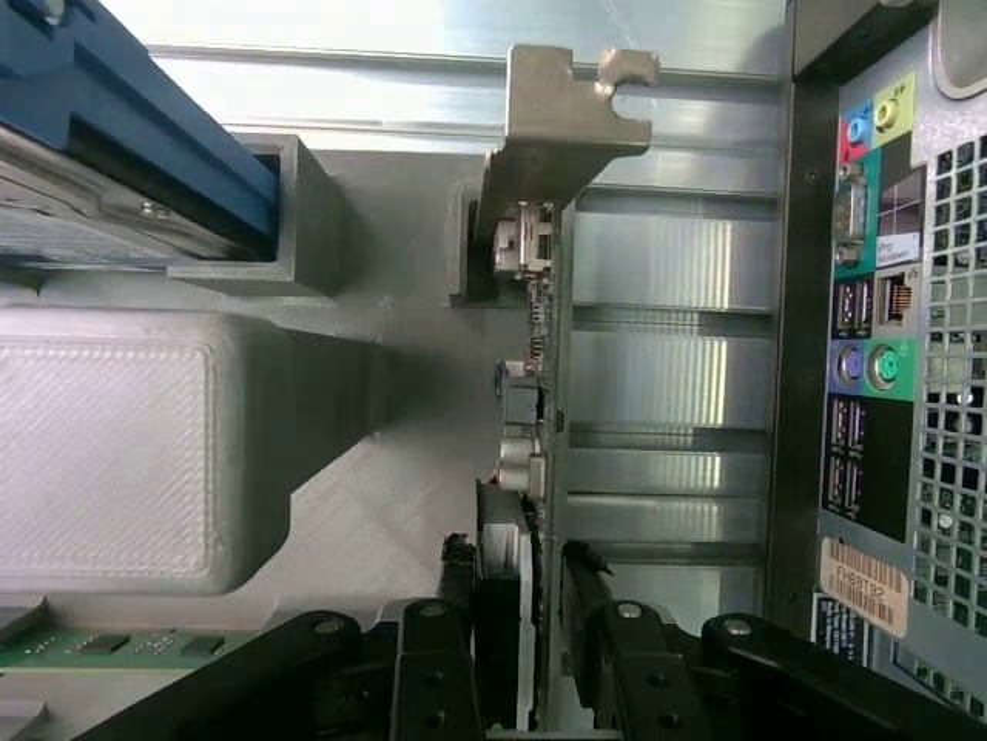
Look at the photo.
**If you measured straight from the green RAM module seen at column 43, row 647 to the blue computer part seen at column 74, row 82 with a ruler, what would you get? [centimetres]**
17.8 cm

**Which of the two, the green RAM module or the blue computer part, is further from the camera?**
the green RAM module

